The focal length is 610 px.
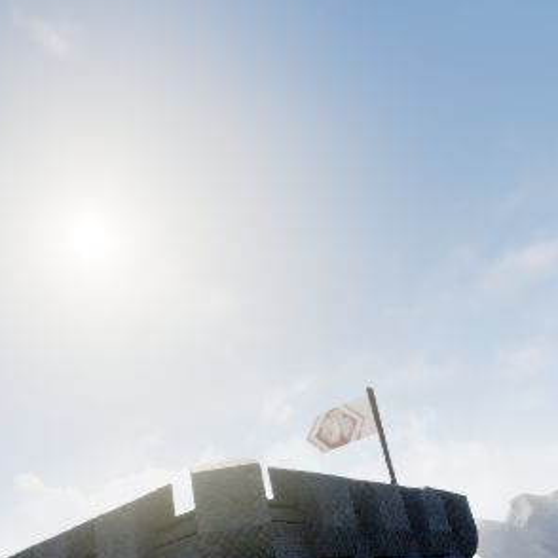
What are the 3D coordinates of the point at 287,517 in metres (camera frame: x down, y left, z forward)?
(5.11, -0.16, 11.98)

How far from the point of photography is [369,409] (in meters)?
20.7

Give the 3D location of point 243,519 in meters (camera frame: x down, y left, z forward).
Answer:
(4.63, 0.68, 10.75)

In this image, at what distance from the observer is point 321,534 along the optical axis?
12.1 m

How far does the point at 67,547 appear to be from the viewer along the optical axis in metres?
13.0

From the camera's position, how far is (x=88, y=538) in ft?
44.4

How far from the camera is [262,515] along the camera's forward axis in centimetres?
1083

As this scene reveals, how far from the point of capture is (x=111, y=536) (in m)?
12.1

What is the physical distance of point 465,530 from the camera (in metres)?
18.0

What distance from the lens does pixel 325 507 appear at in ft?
40.8

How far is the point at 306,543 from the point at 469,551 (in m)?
8.06

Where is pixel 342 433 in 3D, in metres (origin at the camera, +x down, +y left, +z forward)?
(5.76, -2.20, 20.94)

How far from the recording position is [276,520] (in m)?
11.7

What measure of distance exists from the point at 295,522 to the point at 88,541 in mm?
5203
